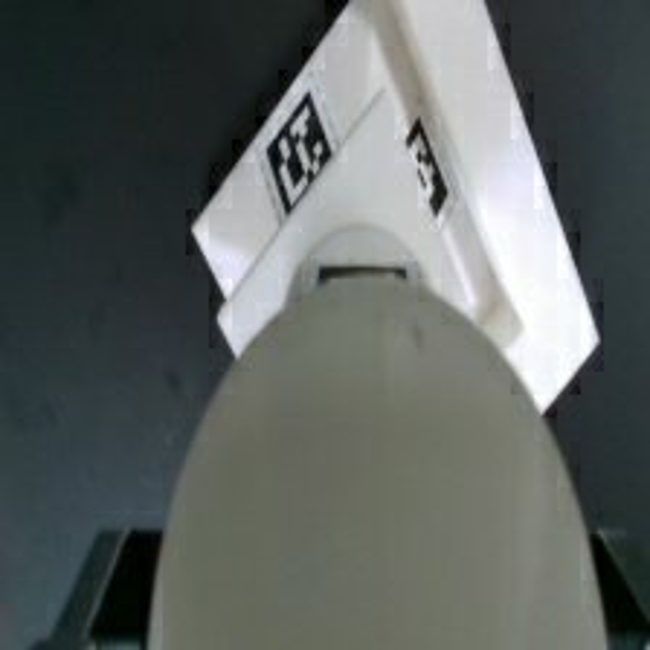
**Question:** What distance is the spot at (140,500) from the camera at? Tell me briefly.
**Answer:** Somewhere near 20.4 centimeters.

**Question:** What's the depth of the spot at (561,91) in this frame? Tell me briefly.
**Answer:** 17.6 centimeters, roughly.

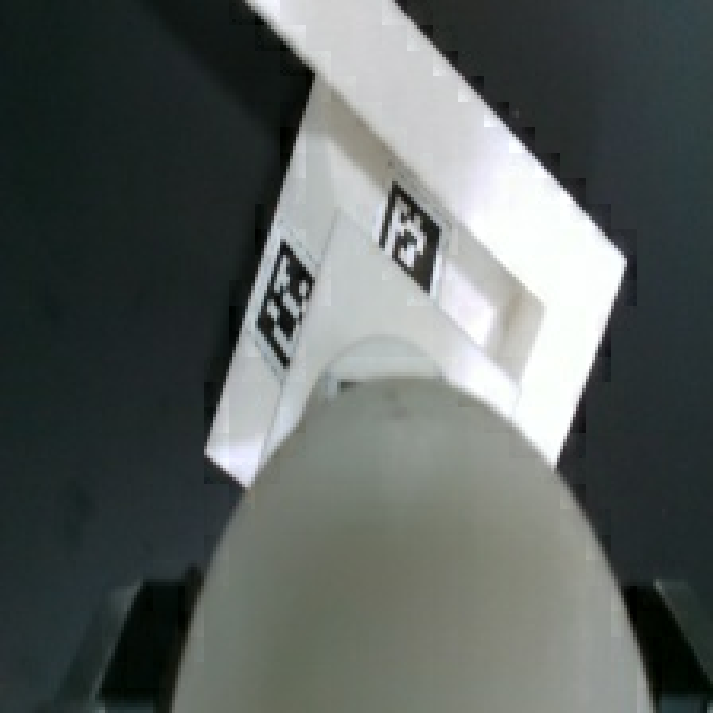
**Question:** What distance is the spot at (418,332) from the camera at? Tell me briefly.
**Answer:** Somewhere near 13.0 centimeters.

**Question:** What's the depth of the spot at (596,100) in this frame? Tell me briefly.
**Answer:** 18.7 centimeters, roughly.

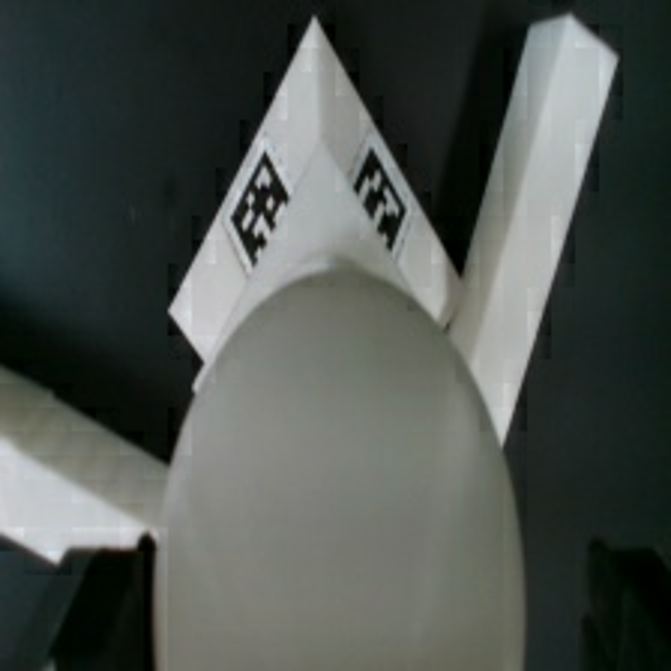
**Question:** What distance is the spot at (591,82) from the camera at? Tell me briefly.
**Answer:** Somewhere near 16.3 centimeters.

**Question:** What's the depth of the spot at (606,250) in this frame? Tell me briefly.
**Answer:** 20.7 centimeters, roughly.

